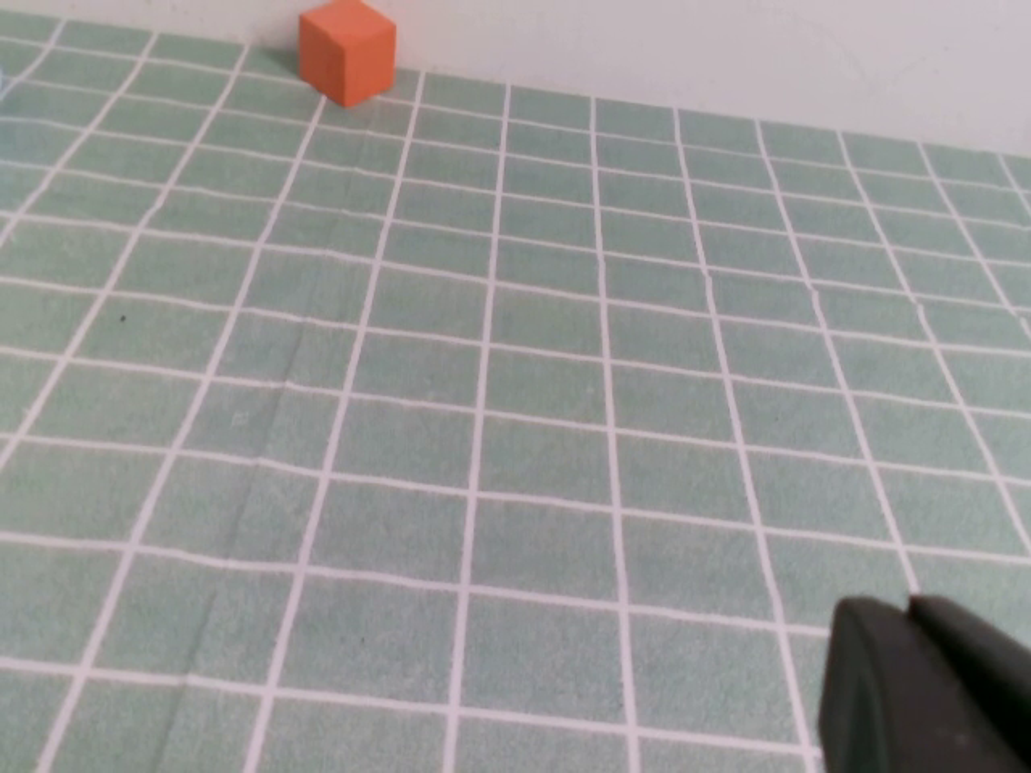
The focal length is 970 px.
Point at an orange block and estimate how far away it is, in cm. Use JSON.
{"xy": [348, 41], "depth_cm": 49.8}
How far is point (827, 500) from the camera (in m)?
0.350
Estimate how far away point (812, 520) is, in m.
0.341
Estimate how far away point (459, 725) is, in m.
0.259
